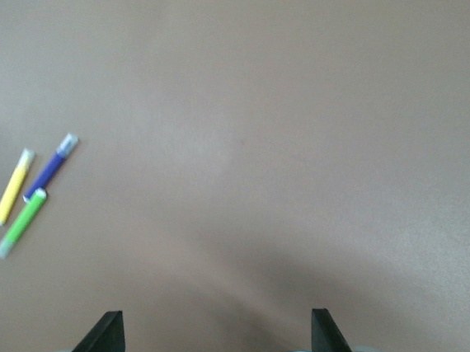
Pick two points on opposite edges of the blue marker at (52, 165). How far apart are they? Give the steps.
Real size ~ 13.1 cm
Edges: (27, 201), (74, 135)
Size in the image = sqrt((74 - 27)**2 + (201 - 135)**2) = 81 px
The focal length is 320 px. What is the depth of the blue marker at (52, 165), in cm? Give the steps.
Depth = focal length * real size / size in the image = 320 * 13.1 / 81 = 51.8 cm
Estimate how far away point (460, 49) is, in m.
0.30
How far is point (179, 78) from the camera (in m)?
0.43
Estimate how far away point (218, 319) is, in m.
0.35
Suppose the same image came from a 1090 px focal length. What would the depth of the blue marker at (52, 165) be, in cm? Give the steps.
Depth = focal length * real size / size in the image = 1090 * 13.1 / 81 = 176.3 cm
